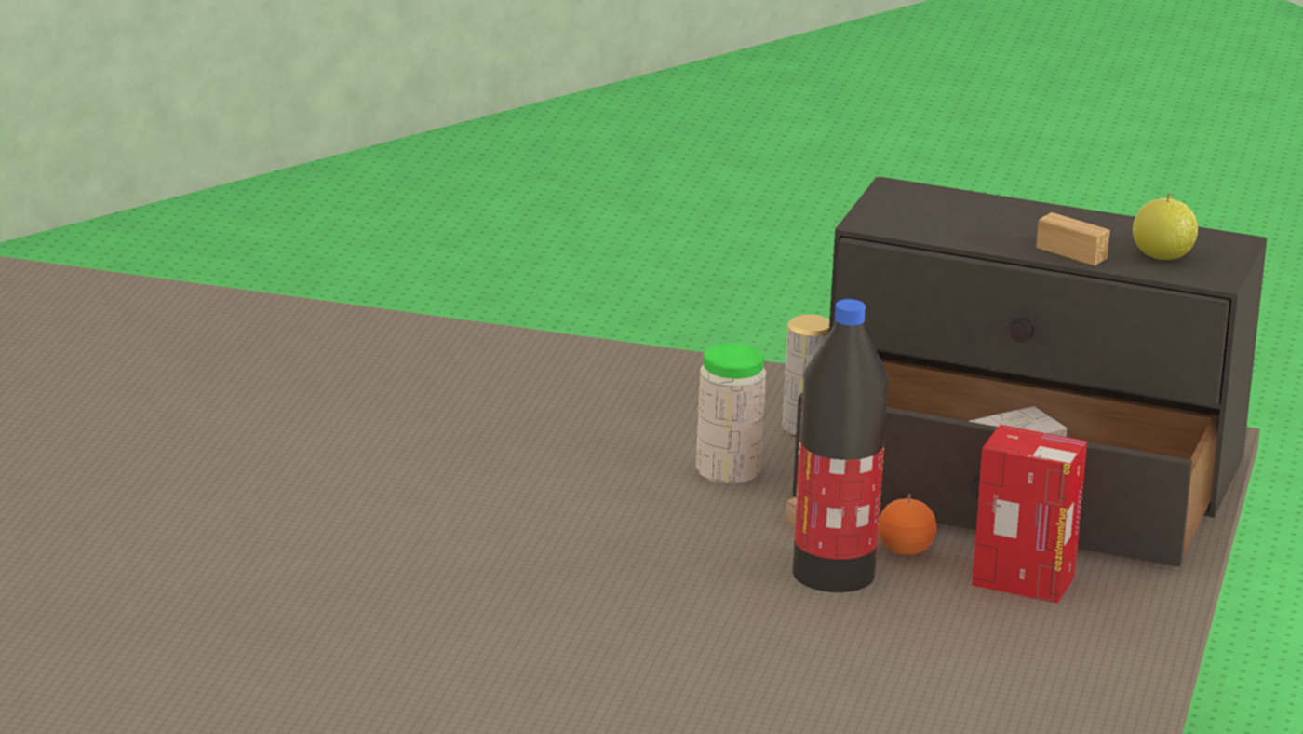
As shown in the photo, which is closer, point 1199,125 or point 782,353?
point 782,353

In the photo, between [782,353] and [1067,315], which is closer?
[1067,315]

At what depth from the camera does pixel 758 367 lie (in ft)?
14.55

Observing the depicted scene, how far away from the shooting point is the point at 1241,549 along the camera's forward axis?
5.72 metres

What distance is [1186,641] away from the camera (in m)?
4.19

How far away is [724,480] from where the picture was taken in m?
4.47

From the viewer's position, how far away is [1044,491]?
4.21 meters

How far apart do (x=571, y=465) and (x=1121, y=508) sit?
0.62m

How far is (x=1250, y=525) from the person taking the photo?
18.984 feet

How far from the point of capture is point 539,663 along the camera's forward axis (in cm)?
409.2

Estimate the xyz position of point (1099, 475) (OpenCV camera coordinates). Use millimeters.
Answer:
(478, 116, 4313)

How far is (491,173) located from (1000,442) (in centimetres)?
278.4

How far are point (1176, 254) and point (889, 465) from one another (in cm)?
38.8

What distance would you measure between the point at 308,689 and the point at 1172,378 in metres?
1.02

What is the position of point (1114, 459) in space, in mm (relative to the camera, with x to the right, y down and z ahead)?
(492, 98, 4300)

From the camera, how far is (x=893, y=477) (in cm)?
439.4

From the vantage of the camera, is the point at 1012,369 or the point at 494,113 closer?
the point at 1012,369

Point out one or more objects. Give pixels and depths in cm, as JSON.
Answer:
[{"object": "box", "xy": [1028, 513], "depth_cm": 422.4}, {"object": "jar", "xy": [731, 414], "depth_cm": 443.8}]
